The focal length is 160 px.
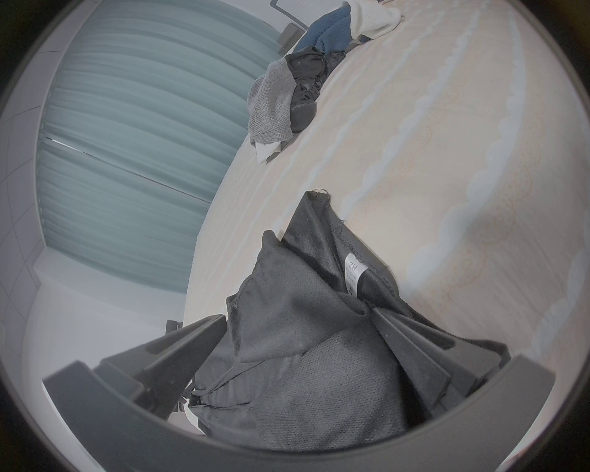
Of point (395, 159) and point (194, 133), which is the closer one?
point (395, 159)

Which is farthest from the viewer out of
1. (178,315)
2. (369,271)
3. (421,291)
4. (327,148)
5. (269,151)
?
(178,315)

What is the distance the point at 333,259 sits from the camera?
4.58 inches

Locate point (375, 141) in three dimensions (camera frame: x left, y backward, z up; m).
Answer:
(-0.076, -0.126, 0.088)

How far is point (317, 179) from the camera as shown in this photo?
0.179 m

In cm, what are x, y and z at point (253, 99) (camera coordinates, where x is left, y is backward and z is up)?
(8.9, -27.6, 29.8)

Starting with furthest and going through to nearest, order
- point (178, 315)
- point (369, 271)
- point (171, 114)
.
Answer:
point (178, 315)
point (171, 114)
point (369, 271)

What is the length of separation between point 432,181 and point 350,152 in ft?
0.298

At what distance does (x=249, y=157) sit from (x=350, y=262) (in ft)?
1.907

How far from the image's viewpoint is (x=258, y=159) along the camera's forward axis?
13.13 inches

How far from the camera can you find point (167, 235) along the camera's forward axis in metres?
1.590

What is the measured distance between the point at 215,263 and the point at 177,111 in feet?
4.704

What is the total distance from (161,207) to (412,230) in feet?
6.524

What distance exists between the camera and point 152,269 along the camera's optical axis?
1756mm

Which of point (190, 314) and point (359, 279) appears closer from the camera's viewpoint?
point (359, 279)

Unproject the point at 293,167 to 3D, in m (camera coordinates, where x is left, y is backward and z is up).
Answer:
(0.001, -0.234, 0.105)

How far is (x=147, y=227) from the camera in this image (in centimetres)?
143.3

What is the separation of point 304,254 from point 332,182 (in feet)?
0.263

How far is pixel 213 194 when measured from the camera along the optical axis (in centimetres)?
149.1

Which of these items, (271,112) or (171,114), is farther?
(171,114)

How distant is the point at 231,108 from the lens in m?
1.086

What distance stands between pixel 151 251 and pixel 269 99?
232.5cm

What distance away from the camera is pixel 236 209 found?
42.9 centimetres
